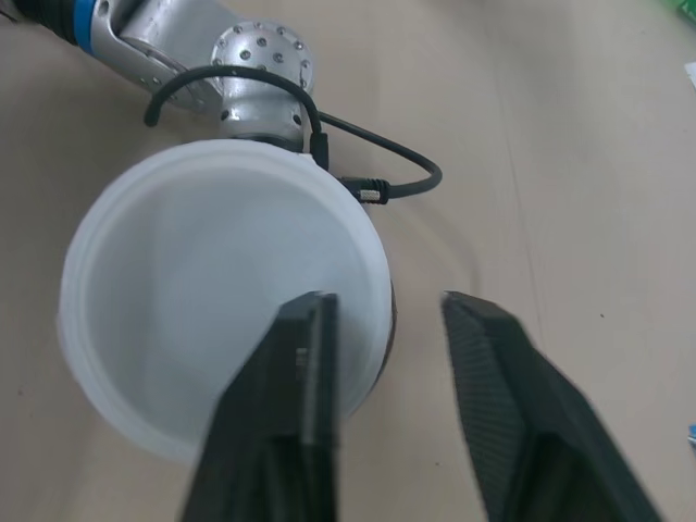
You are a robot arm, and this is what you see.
* **the spot at pixel <550, 156> depth estimate:** 332 mm
* **the spot at pixel <571, 129> depth estimate:** 346 mm
* **the spot at pixel <448, 256> depth estimate:** 284 mm
